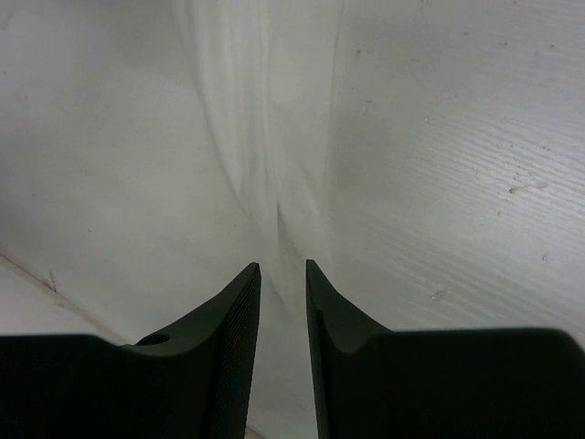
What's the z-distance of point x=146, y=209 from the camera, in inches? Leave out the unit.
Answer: 9.0
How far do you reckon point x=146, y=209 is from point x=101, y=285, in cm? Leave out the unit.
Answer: 6.2
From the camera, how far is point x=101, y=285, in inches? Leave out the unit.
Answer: 9.4
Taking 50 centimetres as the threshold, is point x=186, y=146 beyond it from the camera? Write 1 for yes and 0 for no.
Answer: 0
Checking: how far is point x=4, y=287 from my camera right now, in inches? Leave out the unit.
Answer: 10.0
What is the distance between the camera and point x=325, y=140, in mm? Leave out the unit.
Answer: 195
